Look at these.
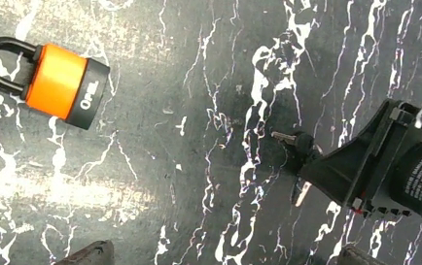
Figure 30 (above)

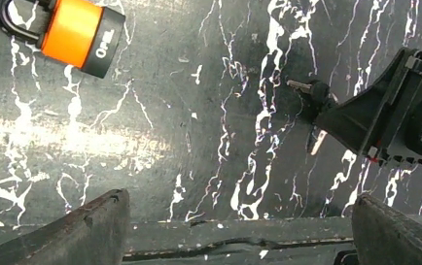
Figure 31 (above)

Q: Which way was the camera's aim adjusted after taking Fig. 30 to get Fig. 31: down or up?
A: down
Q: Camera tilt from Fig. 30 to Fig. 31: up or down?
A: down
